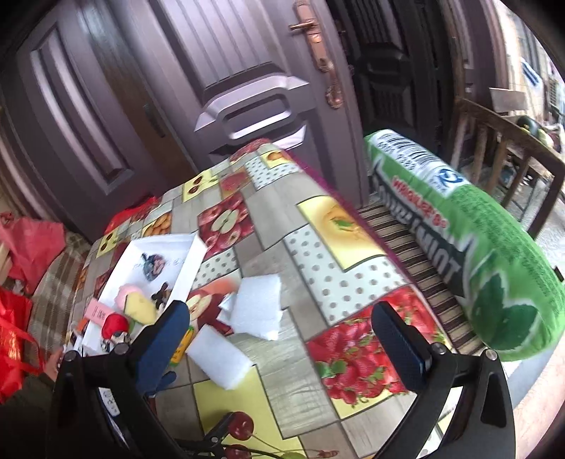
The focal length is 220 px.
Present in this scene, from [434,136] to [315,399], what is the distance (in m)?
1.698

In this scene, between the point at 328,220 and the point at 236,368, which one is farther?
the point at 328,220

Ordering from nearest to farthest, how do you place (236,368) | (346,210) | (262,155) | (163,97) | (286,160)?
(236,368) → (346,210) → (286,160) → (262,155) → (163,97)

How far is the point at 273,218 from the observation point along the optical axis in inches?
14.91

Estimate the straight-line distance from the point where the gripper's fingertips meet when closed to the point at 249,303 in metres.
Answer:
0.118

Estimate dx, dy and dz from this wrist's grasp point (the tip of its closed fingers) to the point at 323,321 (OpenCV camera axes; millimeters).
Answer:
(49, 60, 106)

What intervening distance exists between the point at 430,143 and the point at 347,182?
2.780 ft

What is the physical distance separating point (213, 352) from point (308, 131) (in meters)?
0.937

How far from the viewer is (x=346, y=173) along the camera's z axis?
1101mm

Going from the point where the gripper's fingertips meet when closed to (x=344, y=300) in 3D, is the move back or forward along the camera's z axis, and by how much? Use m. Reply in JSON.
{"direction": "forward", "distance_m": 0.112}

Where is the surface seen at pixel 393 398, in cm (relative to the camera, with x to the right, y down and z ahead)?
(11.3, 16.0, 15.1)

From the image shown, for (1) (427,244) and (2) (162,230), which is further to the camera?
(2) (162,230)

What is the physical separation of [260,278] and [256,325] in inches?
2.96

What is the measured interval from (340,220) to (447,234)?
21.4 centimetres

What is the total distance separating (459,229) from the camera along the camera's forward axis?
282 mm

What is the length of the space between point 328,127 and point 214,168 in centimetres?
58.2

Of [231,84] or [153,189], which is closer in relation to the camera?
[231,84]

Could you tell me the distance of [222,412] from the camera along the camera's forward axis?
19.7cm

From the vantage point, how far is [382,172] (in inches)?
18.93

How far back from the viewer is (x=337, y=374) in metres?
0.192

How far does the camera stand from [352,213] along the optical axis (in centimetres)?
36.0

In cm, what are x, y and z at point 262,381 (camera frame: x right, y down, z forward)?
(-2.1, 17.0, 21.6)

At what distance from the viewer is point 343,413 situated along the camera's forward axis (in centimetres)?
16.2

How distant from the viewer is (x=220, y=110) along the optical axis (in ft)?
2.421

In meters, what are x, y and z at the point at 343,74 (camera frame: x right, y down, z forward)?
(0.274, -0.718, 0.725)

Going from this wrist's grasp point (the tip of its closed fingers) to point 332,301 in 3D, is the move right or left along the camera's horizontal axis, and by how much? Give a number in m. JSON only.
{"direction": "right", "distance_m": 0.060}

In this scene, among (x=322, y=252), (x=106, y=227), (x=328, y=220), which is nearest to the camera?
(x=322, y=252)
